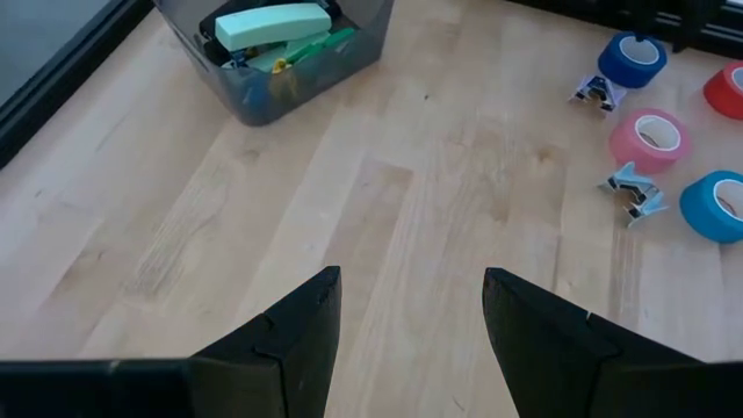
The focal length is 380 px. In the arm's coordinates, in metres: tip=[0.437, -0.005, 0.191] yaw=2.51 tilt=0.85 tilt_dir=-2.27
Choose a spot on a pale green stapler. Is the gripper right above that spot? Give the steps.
Pale green stapler: at (273, 23)
Going straight down, the gripper lands at: (368, 363)
Gap right in the picture ≈ -0.096 m
Gap up in the picture ≈ 0.288 m
Picture right, in the arm's axes = (cos(yaw), sin(yaw)) = (cos(2.51), sin(2.51)) = (-0.807, 0.590)
Picture up, in the arm's axes = (-sin(yaw), cos(yaw)) = (-0.590, -0.807)
Move = gap right × picture right + gap up × picture up = -0.096 × (-0.807, 0.590) + 0.288 × (-0.590, -0.807) = (-0.092, -0.289) m
New position = tip + move = (0.437, -0.005) + (-0.092, -0.289) = (0.345, -0.294) m
Distance to move = √((-0.092)² + (-0.289)²) = 0.303 m
Lined up (within 0.02 m)? 0.303 ≥ 0.02, so no
